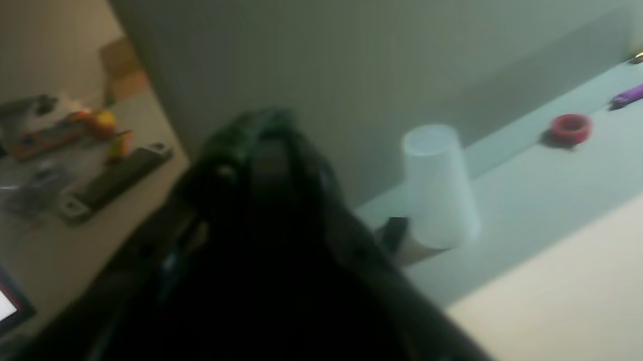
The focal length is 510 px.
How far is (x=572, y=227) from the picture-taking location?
62.2 cm

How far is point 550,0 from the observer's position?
2.362 feet

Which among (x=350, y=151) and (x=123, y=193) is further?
(x=123, y=193)

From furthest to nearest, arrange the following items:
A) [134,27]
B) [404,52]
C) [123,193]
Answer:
[123,193] > [404,52] > [134,27]

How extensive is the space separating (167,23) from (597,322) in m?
0.513

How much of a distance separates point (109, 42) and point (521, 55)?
9.431 feet

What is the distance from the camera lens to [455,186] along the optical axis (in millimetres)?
608

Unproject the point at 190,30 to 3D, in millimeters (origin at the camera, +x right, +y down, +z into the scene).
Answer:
(-136, -154, 522)

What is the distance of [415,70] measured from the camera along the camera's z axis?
0.672 meters

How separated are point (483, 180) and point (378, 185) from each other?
0.140 m

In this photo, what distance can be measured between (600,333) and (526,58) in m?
0.391

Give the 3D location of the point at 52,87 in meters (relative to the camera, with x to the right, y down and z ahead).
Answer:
(-1.610, -0.560, 2.929)

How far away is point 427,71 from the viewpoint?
68.1 centimetres

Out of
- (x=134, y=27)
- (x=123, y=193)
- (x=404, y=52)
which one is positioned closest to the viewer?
(x=134, y=27)

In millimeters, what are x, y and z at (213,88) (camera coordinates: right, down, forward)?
(-120, -101, 559)

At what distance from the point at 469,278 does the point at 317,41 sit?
321mm

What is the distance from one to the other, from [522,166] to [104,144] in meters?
0.861

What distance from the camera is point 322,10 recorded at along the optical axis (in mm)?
580

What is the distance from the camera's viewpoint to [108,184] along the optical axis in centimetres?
97.2

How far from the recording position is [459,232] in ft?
2.101

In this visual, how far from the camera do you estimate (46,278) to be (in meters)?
0.809

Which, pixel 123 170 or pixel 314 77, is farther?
pixel 123 170

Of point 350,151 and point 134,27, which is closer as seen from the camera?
point 134,27
